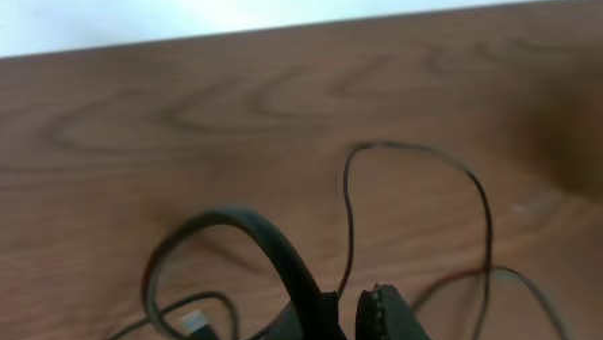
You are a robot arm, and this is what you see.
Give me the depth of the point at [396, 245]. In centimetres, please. The depth is 46 centimetres.
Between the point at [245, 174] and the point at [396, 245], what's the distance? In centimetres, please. 17 centimetres or so.
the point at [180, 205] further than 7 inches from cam Yes.
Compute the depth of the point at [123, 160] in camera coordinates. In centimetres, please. 45 centimetres, roughly.
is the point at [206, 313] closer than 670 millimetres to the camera Yes.
